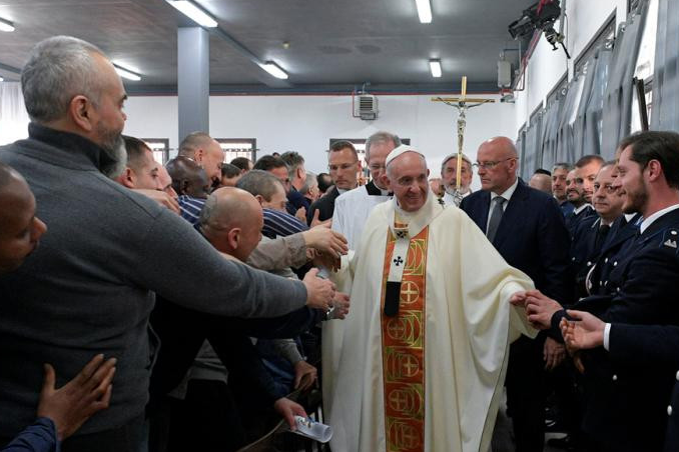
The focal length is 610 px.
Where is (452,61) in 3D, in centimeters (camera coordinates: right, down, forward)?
(214, -309, 1148)

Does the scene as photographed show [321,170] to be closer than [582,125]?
No

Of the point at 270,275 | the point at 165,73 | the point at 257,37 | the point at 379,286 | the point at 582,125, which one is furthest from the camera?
the point at 165,73

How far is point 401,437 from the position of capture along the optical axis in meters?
2.53

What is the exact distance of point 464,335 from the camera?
2.53 m

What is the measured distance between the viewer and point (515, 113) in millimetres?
12651

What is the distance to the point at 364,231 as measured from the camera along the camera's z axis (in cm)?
282

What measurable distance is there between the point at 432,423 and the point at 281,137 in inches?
469

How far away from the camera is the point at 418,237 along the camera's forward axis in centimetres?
267

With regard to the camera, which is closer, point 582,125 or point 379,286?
point 379,286

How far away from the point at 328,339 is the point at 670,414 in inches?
58.7

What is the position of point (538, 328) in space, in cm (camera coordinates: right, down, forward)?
(83, 43, 247)

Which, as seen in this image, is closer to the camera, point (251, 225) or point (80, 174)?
point (80, 174)

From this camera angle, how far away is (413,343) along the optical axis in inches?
100

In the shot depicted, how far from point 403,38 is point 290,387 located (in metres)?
8.41

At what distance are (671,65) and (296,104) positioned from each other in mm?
11404

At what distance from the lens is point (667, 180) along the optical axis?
2038 millimetres

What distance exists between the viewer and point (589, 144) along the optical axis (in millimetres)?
4769

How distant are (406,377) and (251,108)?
12.2 m

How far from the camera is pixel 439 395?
2478 mm

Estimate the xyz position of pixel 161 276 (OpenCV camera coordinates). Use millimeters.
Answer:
(-400, 116, 1404)

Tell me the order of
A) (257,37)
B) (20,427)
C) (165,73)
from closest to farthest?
(20,427)
(257,37)
(165,73)

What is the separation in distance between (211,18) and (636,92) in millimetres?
7244
